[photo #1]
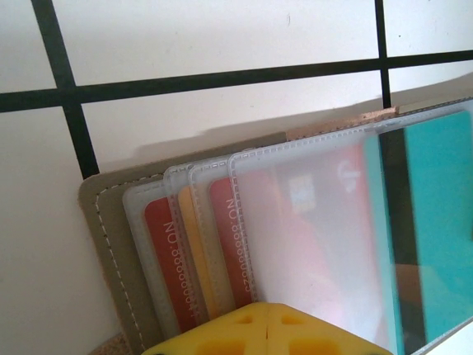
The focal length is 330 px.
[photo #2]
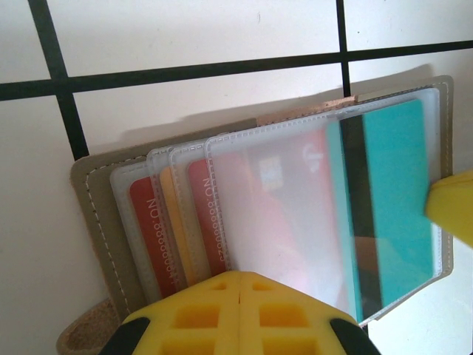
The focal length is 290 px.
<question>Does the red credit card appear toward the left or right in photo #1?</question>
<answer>left</answer>
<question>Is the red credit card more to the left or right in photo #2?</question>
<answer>left</answer>
